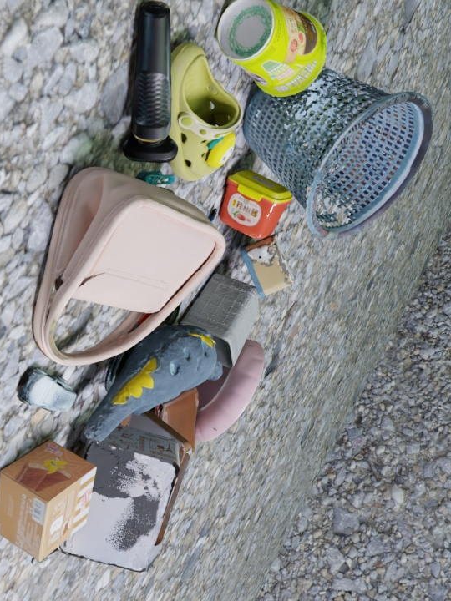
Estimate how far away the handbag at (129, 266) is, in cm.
85.9
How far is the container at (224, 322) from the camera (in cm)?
122.2
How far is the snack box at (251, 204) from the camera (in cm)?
115.2
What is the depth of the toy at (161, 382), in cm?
107.1
